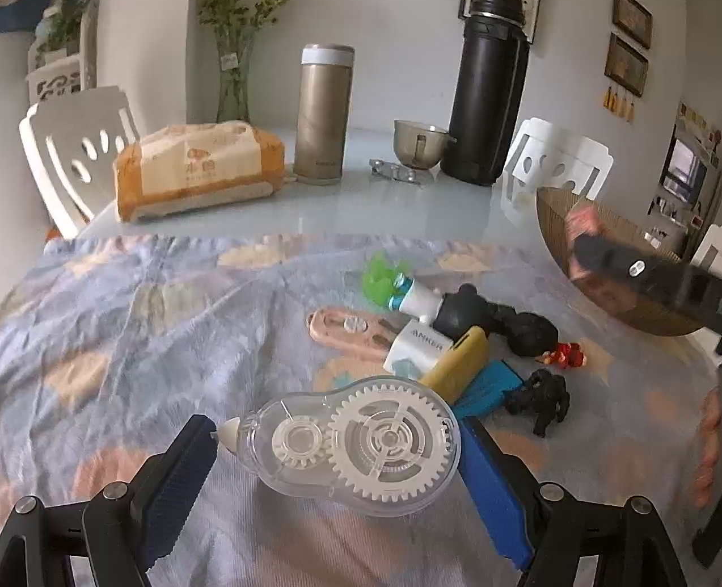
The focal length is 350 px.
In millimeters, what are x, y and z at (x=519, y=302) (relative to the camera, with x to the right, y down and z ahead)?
(142, 5, 289)

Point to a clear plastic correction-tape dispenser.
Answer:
[353, 447]

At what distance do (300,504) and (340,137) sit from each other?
17.30 inches

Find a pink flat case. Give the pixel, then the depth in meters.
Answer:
(347, 330), 0.212 meters

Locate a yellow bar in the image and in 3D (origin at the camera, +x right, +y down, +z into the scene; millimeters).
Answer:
(460,364), at (51, 35, 171)

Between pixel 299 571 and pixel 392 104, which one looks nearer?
pixel 299 571

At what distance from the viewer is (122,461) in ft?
0.398

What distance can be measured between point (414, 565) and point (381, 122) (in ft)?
3.429

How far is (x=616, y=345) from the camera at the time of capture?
26.3 centimetres

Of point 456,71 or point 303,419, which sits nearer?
point 303,419

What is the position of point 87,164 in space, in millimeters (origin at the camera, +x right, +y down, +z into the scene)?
(-468, -242, 441)

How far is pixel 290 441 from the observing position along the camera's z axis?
10.0 centimetres

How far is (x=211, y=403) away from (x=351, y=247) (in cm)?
19.6

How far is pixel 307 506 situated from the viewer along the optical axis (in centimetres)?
12.7

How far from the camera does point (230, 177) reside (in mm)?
354

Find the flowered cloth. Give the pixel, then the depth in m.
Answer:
(109, 344), 0.176 m

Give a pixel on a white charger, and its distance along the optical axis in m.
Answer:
(418, 347), 0.183 m

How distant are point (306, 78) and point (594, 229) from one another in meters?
0.387

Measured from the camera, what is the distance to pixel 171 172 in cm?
31.7

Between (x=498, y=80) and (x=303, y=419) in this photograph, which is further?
(x=498, y=80)

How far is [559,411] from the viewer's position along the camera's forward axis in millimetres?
178

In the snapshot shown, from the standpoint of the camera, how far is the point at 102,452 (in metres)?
0.121
